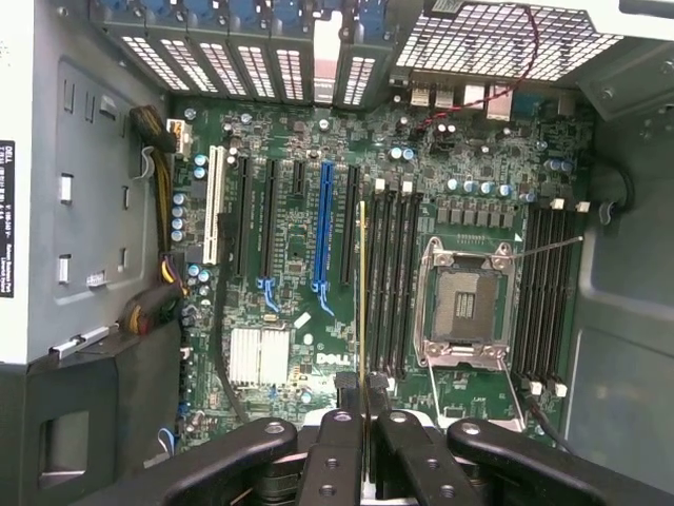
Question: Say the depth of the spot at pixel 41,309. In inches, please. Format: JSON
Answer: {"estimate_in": 7.1}

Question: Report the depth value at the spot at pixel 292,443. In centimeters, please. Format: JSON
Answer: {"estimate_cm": 9.6}

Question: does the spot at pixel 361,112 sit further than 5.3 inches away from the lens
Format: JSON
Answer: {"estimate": true}

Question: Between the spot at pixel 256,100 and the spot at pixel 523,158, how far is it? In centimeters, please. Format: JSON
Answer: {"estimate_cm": 21.0}

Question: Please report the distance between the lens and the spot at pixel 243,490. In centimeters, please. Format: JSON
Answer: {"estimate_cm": 9.4}

